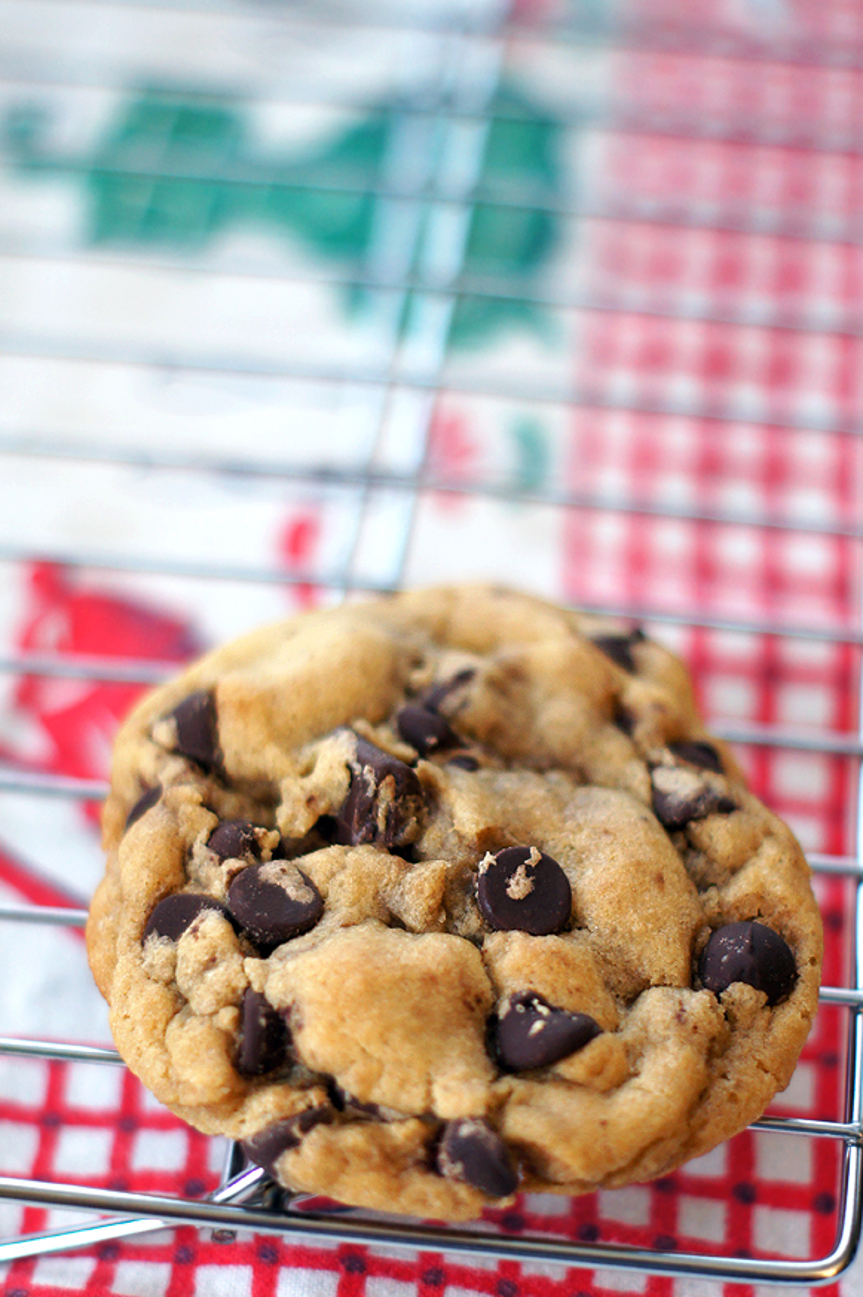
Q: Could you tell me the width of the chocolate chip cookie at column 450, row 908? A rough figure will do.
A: about 3 inches
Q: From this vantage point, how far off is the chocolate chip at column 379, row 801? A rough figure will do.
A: about 8 inches
